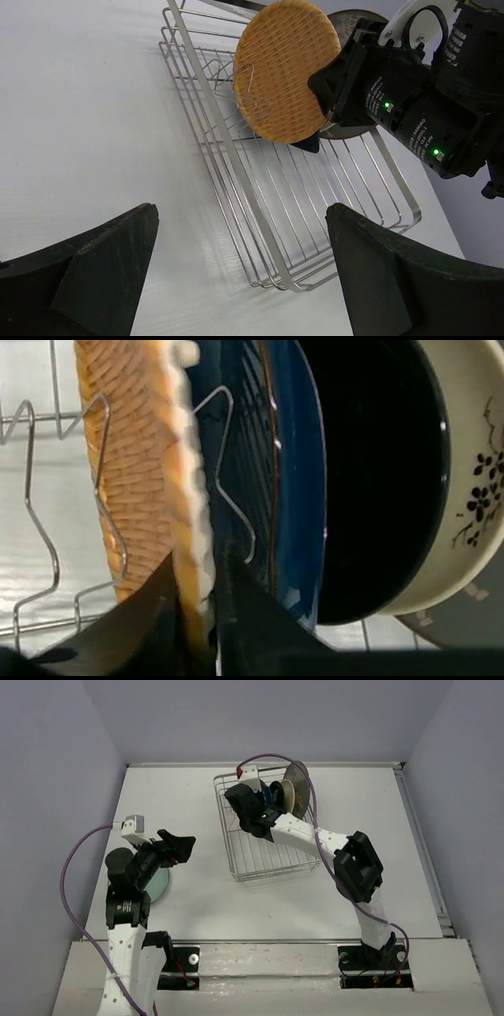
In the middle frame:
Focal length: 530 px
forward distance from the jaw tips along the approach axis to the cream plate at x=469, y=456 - 0.065m
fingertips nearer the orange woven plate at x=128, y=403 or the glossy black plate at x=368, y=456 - the orange woven plate
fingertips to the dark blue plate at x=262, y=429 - 0.045m
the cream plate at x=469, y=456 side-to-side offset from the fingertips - right by 0.105m
